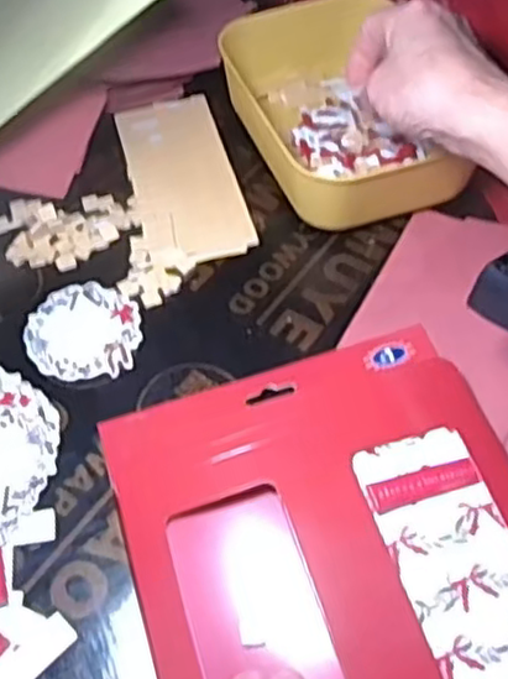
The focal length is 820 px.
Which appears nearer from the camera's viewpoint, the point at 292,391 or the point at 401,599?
the point at 401,599

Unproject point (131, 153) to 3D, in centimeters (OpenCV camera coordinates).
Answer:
(-9.0, -13.6, 58.5)

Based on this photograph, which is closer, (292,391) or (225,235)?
(292,391)

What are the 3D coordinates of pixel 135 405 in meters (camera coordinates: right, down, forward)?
(-0.068, 0.036, 0.465)

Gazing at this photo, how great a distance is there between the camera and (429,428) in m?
0.43

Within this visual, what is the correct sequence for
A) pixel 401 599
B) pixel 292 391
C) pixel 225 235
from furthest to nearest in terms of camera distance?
pixel 225 235 → pixel 292 391 → pixel 401 599

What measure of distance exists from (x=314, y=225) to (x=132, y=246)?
0.12 meters

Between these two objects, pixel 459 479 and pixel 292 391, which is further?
pixel 292 391

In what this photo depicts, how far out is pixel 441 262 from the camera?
0.52 metres

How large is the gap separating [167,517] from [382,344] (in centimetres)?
16.0

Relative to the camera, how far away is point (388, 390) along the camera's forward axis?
0.45 meters

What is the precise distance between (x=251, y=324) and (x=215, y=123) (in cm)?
18.9

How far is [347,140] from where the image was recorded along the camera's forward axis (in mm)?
578

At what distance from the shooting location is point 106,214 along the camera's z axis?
54.8 cm

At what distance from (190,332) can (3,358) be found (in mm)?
113

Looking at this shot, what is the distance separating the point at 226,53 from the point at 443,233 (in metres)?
0.20

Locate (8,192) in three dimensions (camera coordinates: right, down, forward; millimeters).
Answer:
(-173, -104, 559)

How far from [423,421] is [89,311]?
21.1cm

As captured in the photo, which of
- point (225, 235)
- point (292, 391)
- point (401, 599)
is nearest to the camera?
point (401, 599)

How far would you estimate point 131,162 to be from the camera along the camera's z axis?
1.903ft

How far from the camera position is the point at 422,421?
0.43m

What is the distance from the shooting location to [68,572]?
0.41 meters

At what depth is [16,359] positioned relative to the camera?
48.3 centimetres
